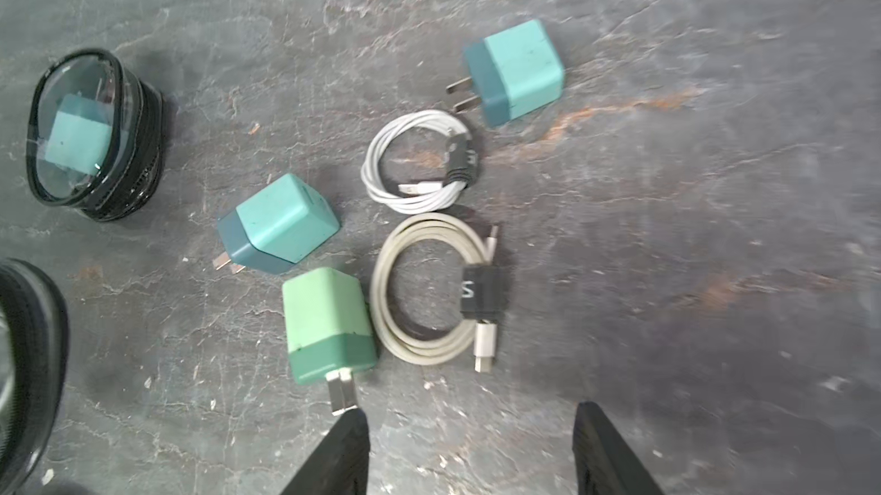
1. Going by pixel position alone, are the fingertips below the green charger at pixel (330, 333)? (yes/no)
Yes.
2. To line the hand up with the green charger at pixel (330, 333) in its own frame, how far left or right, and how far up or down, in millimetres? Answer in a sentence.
Move the gripper 61 millimetres to the left and 28 millimetres down.
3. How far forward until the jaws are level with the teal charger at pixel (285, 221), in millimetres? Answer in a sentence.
To be level with the teal charger at pixel (285, 221), the gripper must still advance 107 millimetres.
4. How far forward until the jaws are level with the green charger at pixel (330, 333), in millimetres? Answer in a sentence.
To be level with the green charger at pixel (330, 333), the gripper must still advance 67 millimetres.
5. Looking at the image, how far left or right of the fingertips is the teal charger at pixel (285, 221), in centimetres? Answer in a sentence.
The lateral shift required before the jaws line up with the teal charger at pixel (285, 221) is 9.2 centimetres to the left.
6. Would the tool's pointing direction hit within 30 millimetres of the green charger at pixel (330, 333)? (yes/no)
No.
